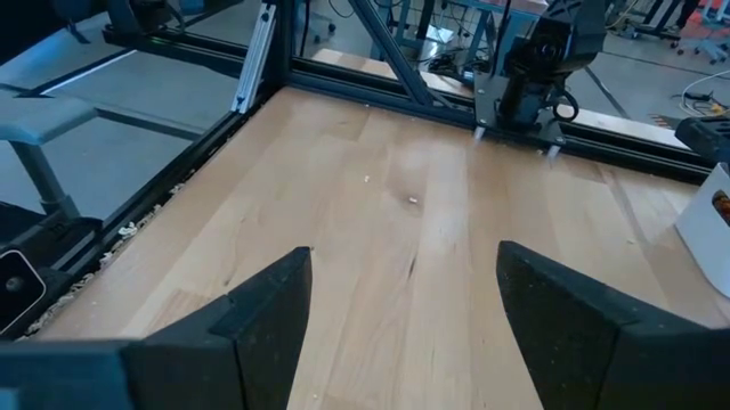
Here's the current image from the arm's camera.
pixel <421, 170> vs pixel <148, 78> farther: pixel <148, 78>
pixel <564, 113> camera depth (centimeters): 58.8
farther one between pixel <594, 256> and pixel <176, 89>: pixel <176, 89>
